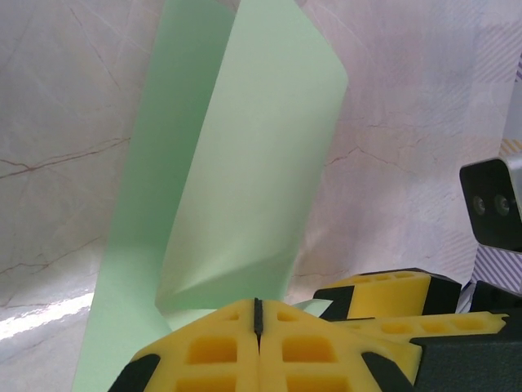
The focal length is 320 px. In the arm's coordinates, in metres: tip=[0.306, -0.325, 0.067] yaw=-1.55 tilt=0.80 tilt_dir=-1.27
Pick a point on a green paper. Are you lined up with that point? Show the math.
Green paper: pixel (126, 322)
Where the gripper would land if lowered straight down: (175, 266)
Error right in the picture ~ -0.020 m
Error up in the picture ~ -0.017 m
Picture right, in the arm's axes = (cos(yaw), sin(yaw)) = (cos(-1.55), sin(-1.55)) = (0.021, -1.000)
Picture up, in the arm's axes = (-sin(yaw), cos(yaw)) = (1.000, 0.021)
Move = error right * picture right + error up * picture up = -0.020 * (0.021, -1.000) + (-0.017) * (1.000, 0.021) = (-0.017, 0.020) m
Goal = tip + move = (0.306, -0.325) + (-0.017, 0.020) = (0.289, -0.305) m
Distance to move = sqrt((-0.017)**2 + 0.020**2) = 0.026 m
Lined up (within 0.02 m)? 0.026 >= 0.02, so no
